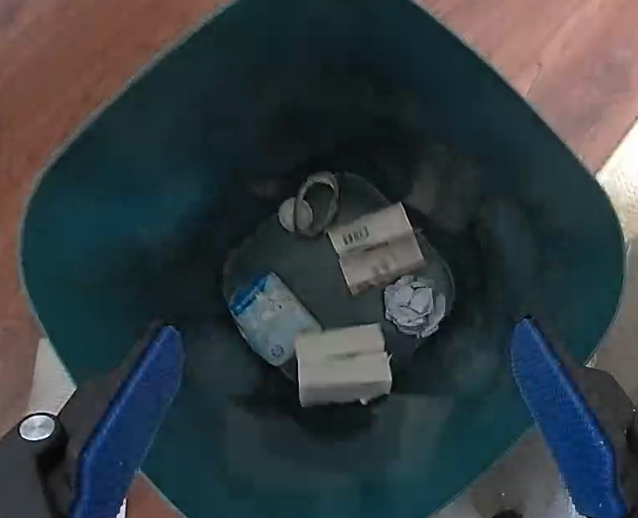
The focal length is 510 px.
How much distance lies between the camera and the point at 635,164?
1.499 ft

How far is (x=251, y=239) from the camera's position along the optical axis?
47.5 cm

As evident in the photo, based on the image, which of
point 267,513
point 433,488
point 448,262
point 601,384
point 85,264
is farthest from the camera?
point 448,262

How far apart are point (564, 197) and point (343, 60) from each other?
15.2 cm

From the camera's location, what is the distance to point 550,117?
47.3 centimetres

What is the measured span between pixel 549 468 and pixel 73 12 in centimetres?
70.0

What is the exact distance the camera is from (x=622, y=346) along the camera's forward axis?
31.6 centimetres

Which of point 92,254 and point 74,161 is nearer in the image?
point 74,161

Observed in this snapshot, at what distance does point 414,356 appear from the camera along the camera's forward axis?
447 millimetres

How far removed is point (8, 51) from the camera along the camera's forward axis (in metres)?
0.543

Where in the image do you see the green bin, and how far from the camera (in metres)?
[149,140], 0.253 metres

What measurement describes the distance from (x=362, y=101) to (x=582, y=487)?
0.299 m

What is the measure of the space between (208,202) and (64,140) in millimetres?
262

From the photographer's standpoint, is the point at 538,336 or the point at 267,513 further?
the point at 267,513

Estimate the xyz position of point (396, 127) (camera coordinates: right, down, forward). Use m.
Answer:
(0.054, -0.090, 0.339)

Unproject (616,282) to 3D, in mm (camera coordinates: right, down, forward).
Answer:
(121, 13, 183)

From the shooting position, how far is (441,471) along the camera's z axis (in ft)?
0.693

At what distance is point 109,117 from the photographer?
0.696 ft
